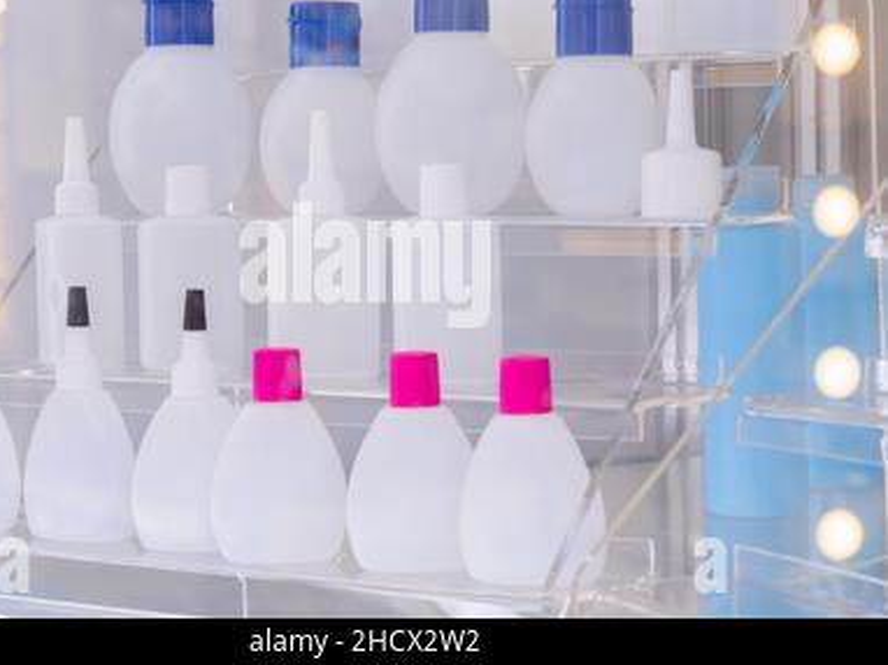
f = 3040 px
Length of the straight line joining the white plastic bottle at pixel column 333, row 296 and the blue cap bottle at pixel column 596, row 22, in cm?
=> roughly 19.9 cm
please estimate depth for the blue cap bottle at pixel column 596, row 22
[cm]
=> roughly 153.8 cm
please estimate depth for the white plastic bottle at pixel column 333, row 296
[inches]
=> roughly 62.5 in
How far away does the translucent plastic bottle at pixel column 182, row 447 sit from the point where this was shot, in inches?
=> roughly 60.5 in
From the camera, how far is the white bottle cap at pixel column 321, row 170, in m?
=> roughly 1.588 m
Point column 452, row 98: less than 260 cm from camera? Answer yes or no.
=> yes
